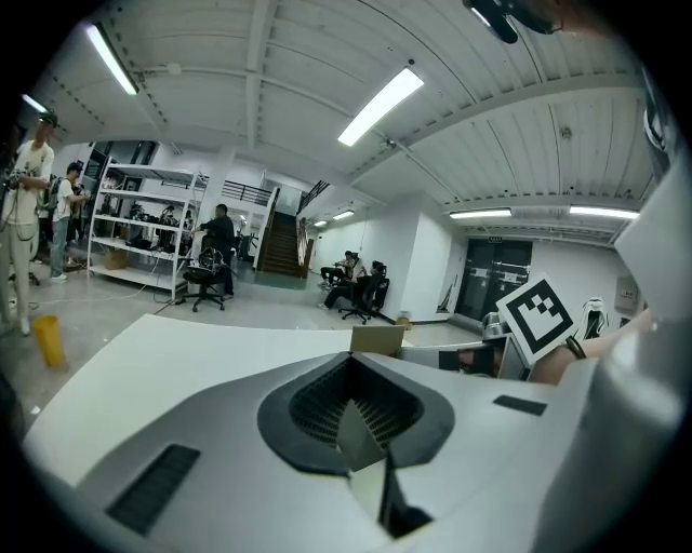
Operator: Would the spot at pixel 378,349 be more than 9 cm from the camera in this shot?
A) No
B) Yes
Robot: B)
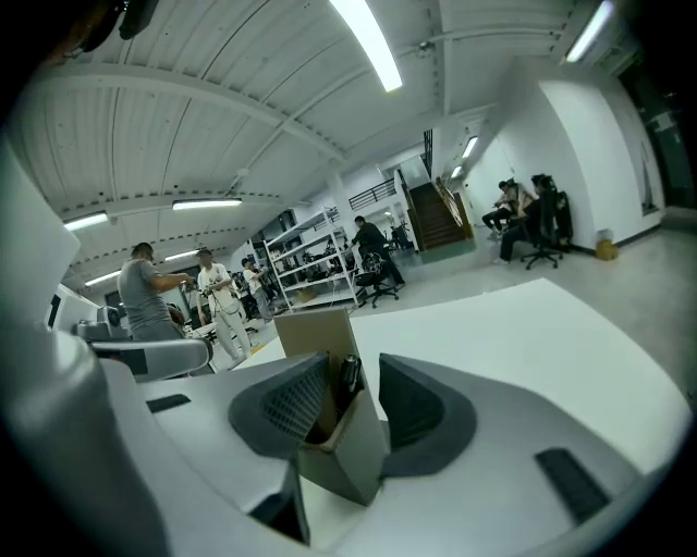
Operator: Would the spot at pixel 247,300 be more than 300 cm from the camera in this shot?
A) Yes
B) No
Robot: A)
